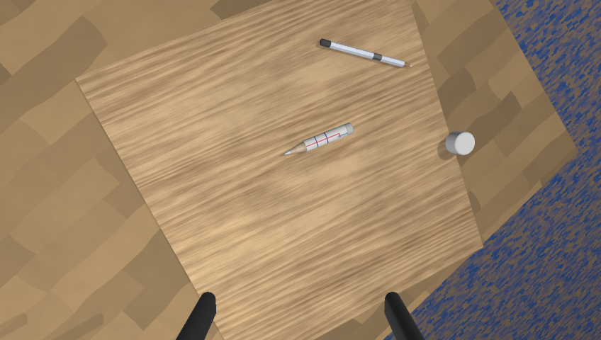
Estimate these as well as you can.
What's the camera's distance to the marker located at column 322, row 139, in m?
~0.398 m
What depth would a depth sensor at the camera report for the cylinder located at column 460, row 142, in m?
~0.432 m
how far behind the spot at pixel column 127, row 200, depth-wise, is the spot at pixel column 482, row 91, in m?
~0.075 m
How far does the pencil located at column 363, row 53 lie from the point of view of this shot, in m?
~0.399 m
